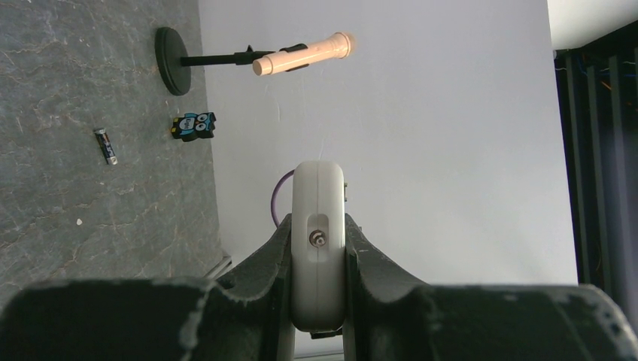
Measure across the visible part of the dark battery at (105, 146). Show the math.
True span ≈ 4.2 cm
Edge pixels: (98, 129), (113, 164)
Apparent span = √((113 − 98)² + (164 − 129)²) = 38 px
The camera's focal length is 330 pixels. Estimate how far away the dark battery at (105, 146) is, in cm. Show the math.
Depth = focal length × true span ÷ apparent span = 330 × 4.2 ÷ 38 = 36.5 cm
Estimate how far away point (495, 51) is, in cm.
86.1
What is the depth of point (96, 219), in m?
0.34
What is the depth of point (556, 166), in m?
0.87
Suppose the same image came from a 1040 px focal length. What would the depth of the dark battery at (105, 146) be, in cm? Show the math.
Depth = focal length × true span ÷ apparent span = 1040 × 4.2 ÷ 38 = 114.9 cm
